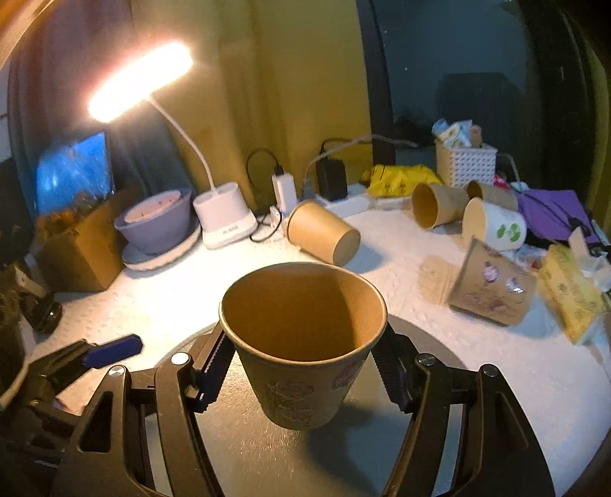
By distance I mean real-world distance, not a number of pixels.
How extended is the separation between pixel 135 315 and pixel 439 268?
42.7 centimetres

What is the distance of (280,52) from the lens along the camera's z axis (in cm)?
28.0

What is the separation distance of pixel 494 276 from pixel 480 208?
0.122 metres

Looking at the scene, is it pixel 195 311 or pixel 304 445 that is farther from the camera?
pixel 195 311

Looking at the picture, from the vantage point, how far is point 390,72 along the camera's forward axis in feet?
1.200

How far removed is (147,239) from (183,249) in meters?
0.071

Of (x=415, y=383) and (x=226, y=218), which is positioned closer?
(x=415, y=383)

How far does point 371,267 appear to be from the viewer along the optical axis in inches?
11.33

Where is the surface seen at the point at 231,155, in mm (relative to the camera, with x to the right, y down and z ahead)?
(-131, -175, 383)

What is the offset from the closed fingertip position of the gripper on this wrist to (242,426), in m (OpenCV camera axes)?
(-0.051, 0.102, 0.017)

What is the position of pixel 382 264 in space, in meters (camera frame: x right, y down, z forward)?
(0.099, 0.014, 0.288)

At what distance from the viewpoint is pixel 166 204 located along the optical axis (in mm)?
382

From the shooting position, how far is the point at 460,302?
0.603 feet

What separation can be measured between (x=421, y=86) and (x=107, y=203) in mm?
727

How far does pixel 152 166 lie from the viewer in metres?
0.403

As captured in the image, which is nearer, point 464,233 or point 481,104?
point 464,233

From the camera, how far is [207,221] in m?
0.403

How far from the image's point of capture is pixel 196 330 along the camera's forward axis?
0.245 m

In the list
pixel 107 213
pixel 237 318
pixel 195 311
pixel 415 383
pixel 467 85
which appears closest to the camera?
pixel 415 383

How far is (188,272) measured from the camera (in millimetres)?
343

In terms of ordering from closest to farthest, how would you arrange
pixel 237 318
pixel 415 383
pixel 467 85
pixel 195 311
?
1. pixel 415 383
2. pixel 237 318
3. pixel 195 311
4. pixel 467 85

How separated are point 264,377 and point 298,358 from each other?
6.5 centimetres

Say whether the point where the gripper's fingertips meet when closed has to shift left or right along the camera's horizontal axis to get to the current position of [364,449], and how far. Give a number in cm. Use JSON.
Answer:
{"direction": "right", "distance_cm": 4.1}

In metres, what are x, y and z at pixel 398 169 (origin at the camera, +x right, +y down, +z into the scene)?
(0.164, -0.148, 0.375)

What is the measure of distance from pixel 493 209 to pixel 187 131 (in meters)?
0.491

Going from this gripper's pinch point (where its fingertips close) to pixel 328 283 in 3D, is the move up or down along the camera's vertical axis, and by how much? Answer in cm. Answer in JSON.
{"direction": "up", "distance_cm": 2.1}

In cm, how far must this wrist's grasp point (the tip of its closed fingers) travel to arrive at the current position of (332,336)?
1.9
